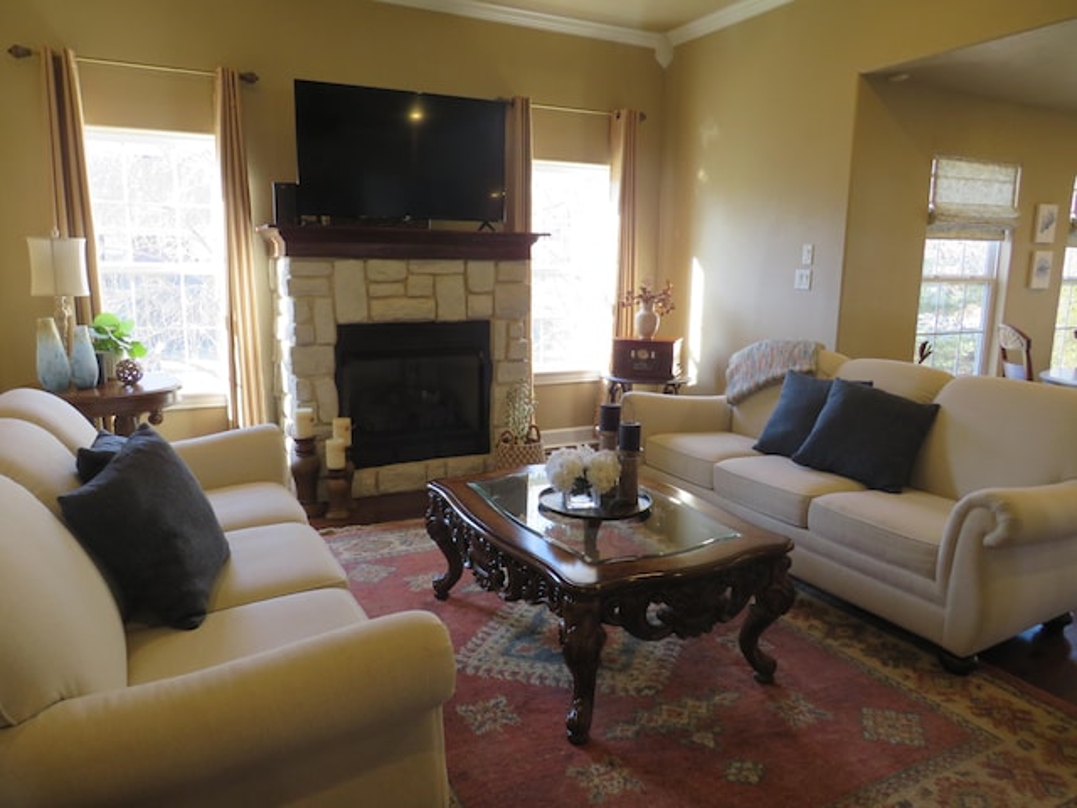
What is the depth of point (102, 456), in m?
1.947
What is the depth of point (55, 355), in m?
3.393
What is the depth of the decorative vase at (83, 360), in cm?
346.7
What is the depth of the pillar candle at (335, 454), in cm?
398.2
